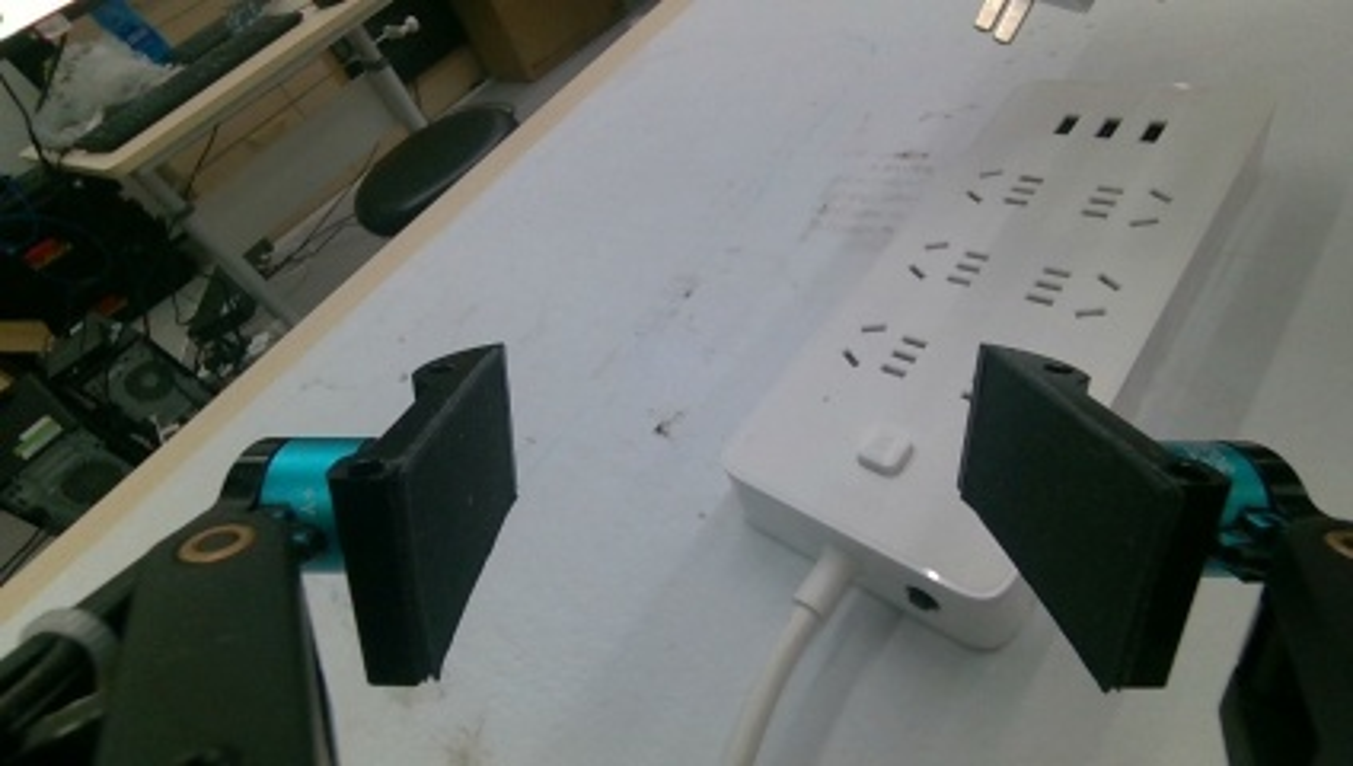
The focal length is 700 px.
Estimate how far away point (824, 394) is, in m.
0.211
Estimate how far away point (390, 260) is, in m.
0.451
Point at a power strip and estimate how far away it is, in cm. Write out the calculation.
Location: (1092, 196)
Edges: (888, 252), (1136, 383)
Size in the image = √((1136 - 888)² + (383 - 252)²) = 280 px
Actual size ≈ 8.7 cm
Distance = focal length · actual size / size in the image = 700 · 8.7 / 280 = 21.7 cm
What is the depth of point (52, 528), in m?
1.146
